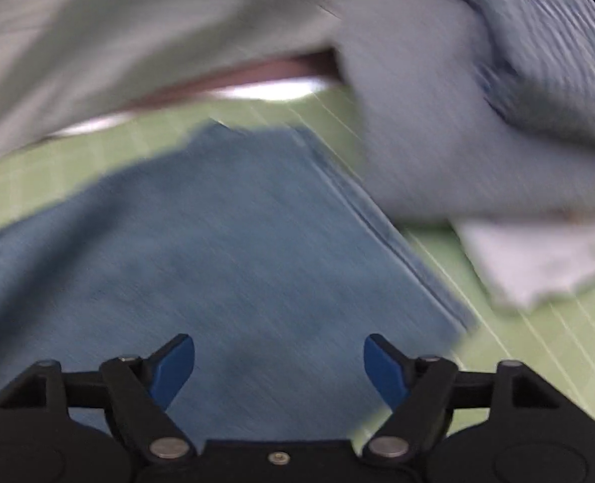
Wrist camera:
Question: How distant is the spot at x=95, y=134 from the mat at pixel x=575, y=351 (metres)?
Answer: 0.453 m

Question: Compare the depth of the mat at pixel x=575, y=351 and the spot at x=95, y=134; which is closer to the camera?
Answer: The mat at pixel x=575, y=351

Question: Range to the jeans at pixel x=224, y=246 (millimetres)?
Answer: 226 mm

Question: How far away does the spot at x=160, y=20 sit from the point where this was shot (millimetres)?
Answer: 271 mm

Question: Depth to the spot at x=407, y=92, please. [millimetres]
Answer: 228 mm

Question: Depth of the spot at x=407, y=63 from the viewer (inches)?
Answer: 9.1 in

